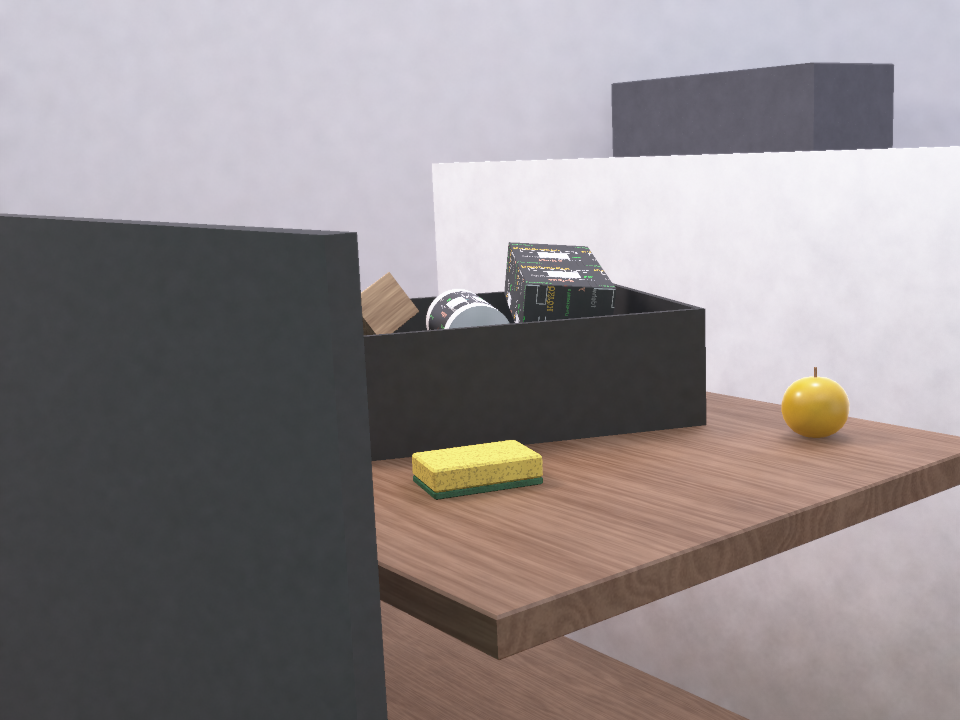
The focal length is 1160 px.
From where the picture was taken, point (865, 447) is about 1.072 m away.
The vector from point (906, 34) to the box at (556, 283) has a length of 3.344 m.
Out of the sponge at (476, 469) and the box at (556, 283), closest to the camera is the sponge.
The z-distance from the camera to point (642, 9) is 4.101 m.
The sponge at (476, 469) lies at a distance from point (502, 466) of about 0.024 m.
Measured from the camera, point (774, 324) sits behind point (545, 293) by 0.509 m.
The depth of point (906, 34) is 4.021 m.
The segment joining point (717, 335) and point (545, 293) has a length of 0.668 m.
